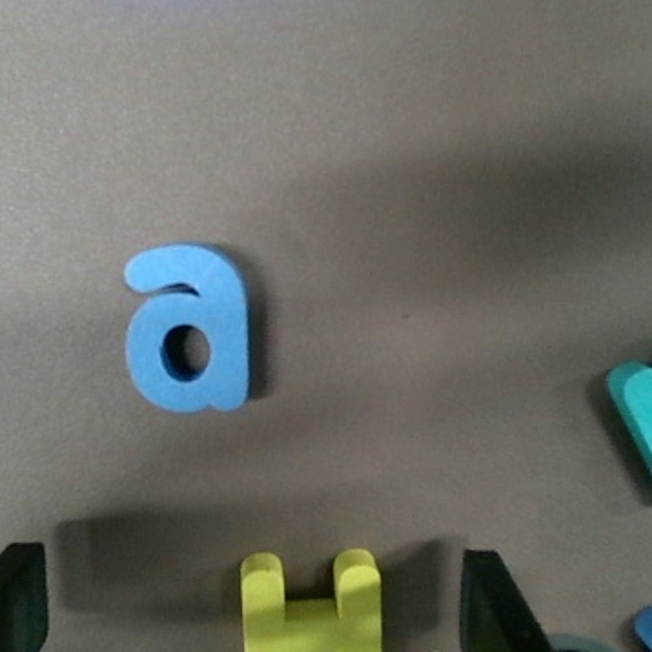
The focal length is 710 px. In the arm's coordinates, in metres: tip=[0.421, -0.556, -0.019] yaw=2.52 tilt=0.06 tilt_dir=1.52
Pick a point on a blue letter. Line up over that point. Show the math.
Blue letter: pixel (203, 286)
Going straight down, the gripper lands at: (254, 584)
Gap right in the image ~ -0.007 m
Gap up in the image ~ 0.071 m
Image right, in the arm's axes = (cos(yaw), sin(yaw)) = (cos(2.52), sin(2.52)) = (-0.813, 0.582)
Image up, in the arm's axes = (-sin(yaw), cos(yaw)) = (-0.582, -0.813)
Move = gap right * image right + gap up * image up = -0.007 * (-0.813, 0.582) + 0.071 * (-0.582, -0.813) = (-0.036, -0.062) m
New position = tip + move = (0.421, -0.556) + (-0.036, -0.062) = (0.385, -0.618) m
Length of the move = sqrt((-0.036)**2 + (-0.062)**2) = 0.072 m
Lined up before the move (within 0.02 m)? 0.072 >= 0.02, so no
